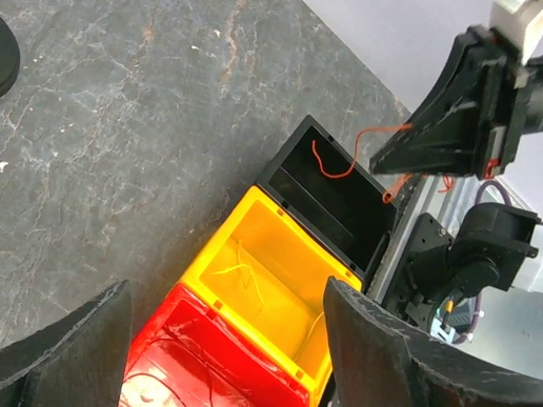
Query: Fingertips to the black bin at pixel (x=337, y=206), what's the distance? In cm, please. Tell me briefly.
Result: 41 cm, roughly.
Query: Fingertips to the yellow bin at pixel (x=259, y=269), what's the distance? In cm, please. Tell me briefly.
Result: 33 cm, roughly.
